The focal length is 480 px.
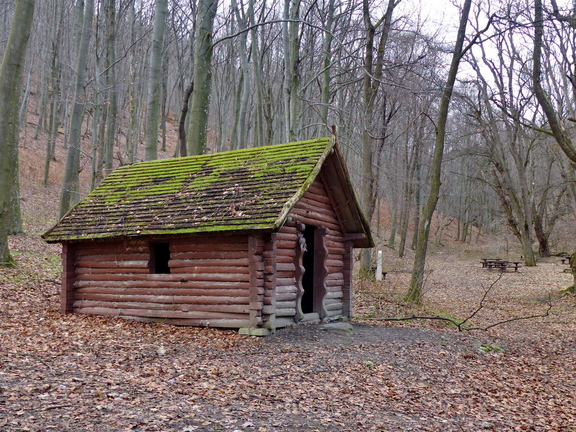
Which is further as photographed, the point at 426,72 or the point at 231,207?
the point at 426,72

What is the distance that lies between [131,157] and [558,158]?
22.5m

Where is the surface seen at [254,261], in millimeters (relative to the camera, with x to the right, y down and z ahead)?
(-688, 932, 9805)

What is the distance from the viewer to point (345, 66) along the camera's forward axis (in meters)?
24.0

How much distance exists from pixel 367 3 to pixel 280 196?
11134 millimetres

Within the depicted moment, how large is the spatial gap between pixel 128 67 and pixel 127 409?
32.1 meters

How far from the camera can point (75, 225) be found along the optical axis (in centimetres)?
1187

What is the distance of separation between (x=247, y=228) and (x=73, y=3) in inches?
1087

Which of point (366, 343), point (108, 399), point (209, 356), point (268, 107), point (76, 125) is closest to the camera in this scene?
point (108, 399)

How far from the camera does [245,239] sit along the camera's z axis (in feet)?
33.0

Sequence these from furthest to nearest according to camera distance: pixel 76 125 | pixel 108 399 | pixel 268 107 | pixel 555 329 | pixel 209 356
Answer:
pixel 268 107 → pixel 76 125 → pixel 555 329 → pixel 209 356 → pixel 108 399

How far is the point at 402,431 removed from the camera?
19.9ft

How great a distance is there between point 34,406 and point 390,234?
3530 centimetres

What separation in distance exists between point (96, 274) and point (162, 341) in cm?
356

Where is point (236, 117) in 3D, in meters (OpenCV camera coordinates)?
(-2.79, -5.34, 26.11)

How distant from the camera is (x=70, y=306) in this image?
11930mm

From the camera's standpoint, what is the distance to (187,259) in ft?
35.2

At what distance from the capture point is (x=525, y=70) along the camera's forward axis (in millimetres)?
24141

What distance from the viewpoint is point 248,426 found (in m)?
5.52

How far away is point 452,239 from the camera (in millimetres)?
46906

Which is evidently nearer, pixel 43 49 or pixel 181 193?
pixel 181 193

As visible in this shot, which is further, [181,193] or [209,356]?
[181,193]

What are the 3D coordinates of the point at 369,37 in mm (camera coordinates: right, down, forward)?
(3047, -6657, 17953)
